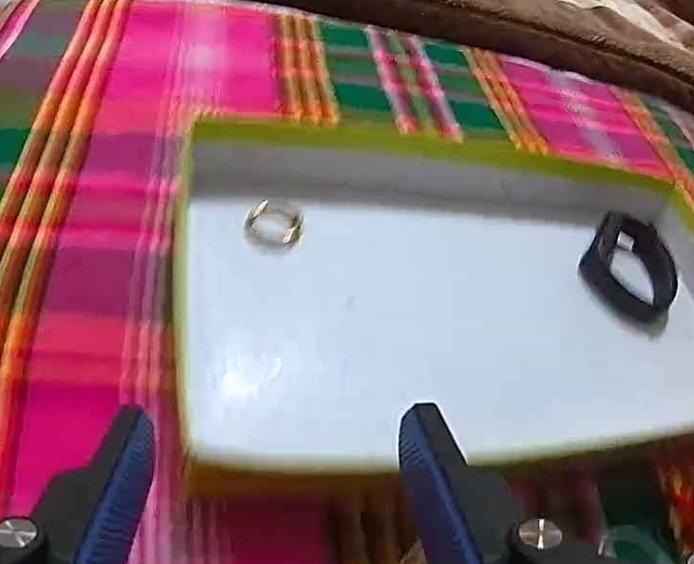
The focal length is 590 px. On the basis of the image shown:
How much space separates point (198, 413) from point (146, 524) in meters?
0.041

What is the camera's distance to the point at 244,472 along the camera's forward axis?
0.147 metres

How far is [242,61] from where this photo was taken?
329 mm

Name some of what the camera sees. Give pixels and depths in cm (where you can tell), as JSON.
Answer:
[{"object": "black band", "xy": [630, 272]}, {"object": "plaid cloth", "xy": [50, 337], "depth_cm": 18.4}, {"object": "gold ring", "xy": [273, 221]}]

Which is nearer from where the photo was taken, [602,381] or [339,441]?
[339,441]

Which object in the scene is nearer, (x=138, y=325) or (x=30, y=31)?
(x=138, y=325)

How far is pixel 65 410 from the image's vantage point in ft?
0.555

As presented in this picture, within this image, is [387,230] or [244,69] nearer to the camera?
[387,230]

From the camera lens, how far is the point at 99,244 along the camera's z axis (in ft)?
0.707

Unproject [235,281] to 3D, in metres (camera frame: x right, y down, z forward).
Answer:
(-0.042, 0.000, 0.221)

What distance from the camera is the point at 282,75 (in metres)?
0.330

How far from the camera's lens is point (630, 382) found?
0.244 metres

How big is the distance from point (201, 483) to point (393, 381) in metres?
0.083

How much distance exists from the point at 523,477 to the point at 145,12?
34.6 cm

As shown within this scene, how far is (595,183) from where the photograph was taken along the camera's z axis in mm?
303

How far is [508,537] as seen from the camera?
3.08 inches

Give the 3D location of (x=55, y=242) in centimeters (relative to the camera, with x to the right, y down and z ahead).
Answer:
(-11.3, -1.5, 21.0)

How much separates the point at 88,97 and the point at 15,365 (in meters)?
0.162
